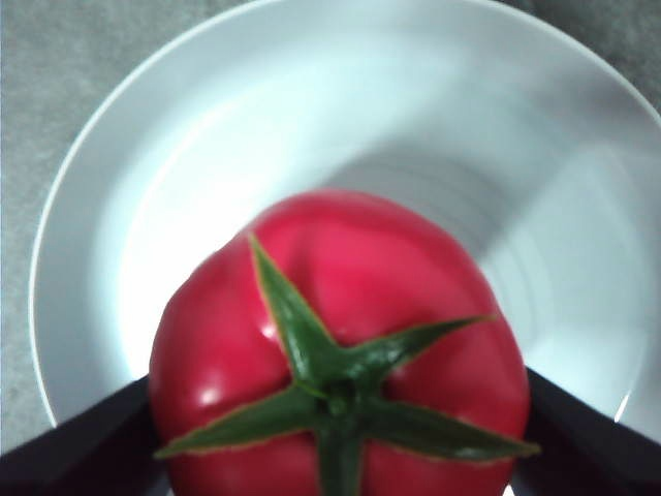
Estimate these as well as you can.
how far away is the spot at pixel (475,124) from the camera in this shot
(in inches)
4.6 in
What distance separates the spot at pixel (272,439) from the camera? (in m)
0.067 m
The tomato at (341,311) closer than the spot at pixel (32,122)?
yep
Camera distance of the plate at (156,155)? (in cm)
12.3 cm
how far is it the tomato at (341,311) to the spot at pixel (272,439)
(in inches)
0.8 in
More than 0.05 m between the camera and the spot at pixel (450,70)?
yep
